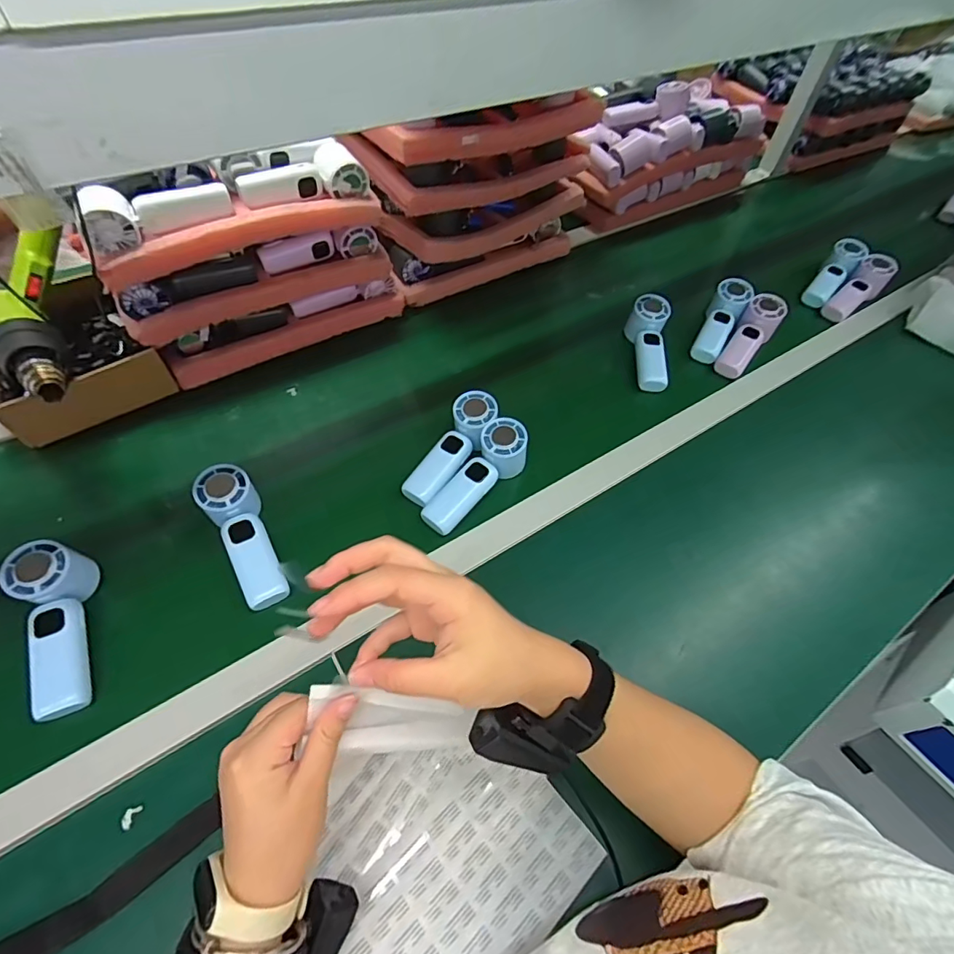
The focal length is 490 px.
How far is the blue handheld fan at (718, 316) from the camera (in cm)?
77.0
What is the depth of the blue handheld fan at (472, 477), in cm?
57.5
